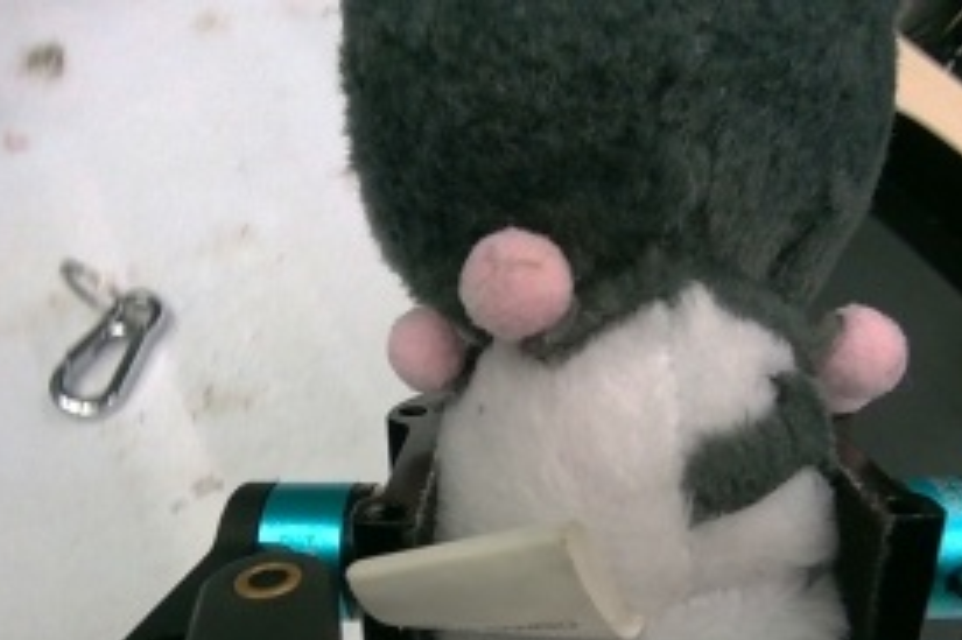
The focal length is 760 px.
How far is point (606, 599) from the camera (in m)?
0.071
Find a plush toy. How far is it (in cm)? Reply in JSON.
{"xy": [617, 148], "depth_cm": 7.1}
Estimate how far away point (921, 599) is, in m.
0.077
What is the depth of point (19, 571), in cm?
21.7
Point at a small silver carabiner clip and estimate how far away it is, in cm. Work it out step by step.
Position in the image: (127, 326)
Opposite edges: (64, 410), (159, 303)
Span in the image = √((159 − 64)² + (410 − 303)²) = 143 px
Physical span ≈ 4.8 cm
Distance from the camera = focal length × physical span / span in the image = 760 × 4.8 / 143 = 25.5 cm
